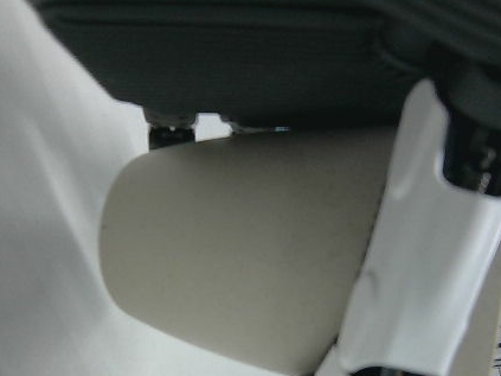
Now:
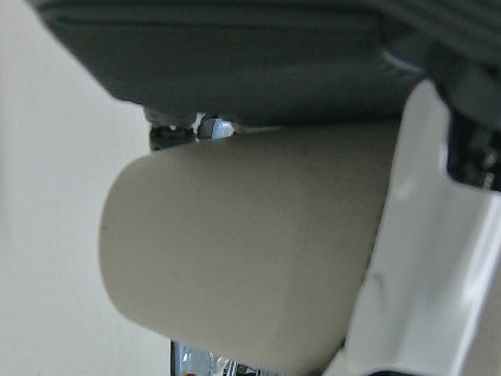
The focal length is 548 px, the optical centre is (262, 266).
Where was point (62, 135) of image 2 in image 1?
hidden
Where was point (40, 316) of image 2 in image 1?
[202, 357]
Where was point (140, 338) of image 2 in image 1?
hidden
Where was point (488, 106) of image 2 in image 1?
on the gripper
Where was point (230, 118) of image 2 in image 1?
on the gripper
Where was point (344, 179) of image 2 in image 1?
moved
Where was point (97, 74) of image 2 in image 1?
on the gripper
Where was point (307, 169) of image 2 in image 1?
moved
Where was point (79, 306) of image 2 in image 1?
hidden
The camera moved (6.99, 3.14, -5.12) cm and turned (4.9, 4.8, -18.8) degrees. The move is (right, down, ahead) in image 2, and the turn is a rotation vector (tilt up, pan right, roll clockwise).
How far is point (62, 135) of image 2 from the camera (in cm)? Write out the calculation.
Same point in image 1: hidden, so can't triangulate
Depth by eye ≈ 37.9 cm
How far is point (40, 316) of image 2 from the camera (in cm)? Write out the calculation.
Same point in image 1: (202, 357)
Lens distortion: small
With the camera's turn undone = (202, 357) rotated by (-4.9, -4.8, 18.8) degrees = (120, 374)
Disparity in x = 120 - 40 = 80 px
Pixels from centre = 120 - 262 = -142 px
Depth = (focal length × move right - pixels from centre × move ahead) / disparity = (548 × 6.99 - (-142) × (-5.12)) / 80 = (3830.52 - 727.04) / 80 = 3103.48 / 80 = 38.8 cm
